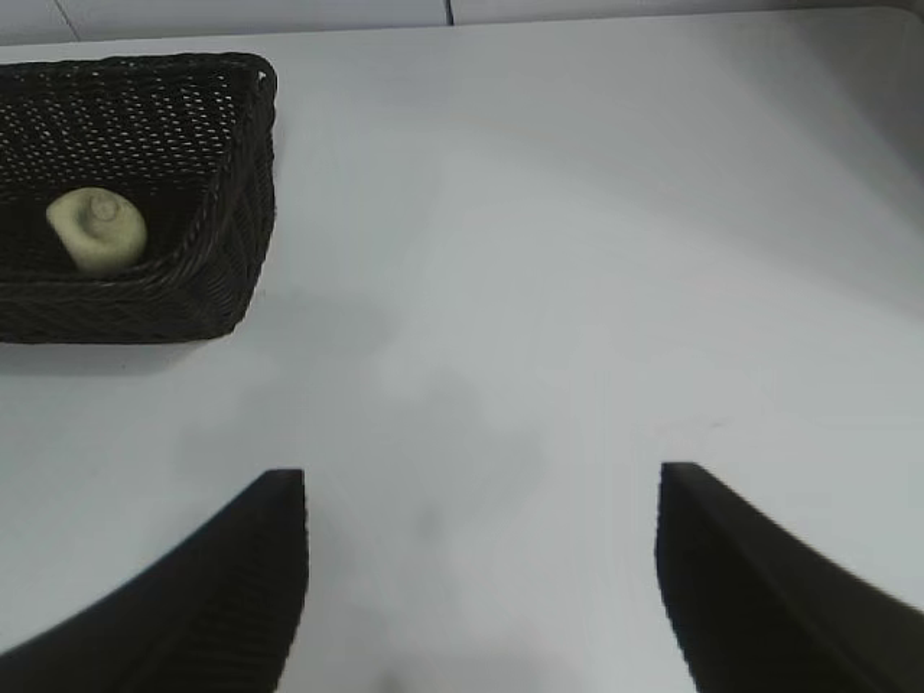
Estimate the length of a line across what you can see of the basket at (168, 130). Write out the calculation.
Physical span ≈ 18.4 cm
Edges: (137, 58), (137, 342)
Span in pixels = 342 - 58 = 284 px
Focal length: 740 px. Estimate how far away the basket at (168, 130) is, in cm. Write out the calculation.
Depth = focal length · physical span / span in pixels = 740 · 18.4 / 284 = 47.9 cm
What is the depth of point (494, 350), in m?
0.436
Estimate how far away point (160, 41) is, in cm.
73.6
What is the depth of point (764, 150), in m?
0.540
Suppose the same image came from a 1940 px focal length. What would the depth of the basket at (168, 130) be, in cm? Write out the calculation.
Depth = focal length · physical span / span in pixels = 1940 · 18.4 / 284 = 125.7 cm
